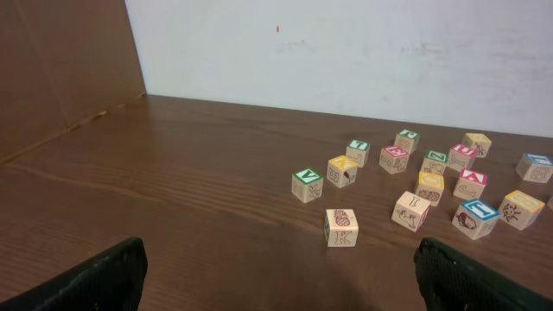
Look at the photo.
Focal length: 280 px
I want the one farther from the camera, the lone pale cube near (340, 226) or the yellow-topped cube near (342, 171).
the yellow-topped cube
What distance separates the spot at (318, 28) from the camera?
54.1 centimeters
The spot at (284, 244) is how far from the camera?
30.8 centimeters
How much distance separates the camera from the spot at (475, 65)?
50.2 centimeters
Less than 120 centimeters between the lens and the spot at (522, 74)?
yes
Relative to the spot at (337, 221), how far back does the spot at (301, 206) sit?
6.4 centimeters
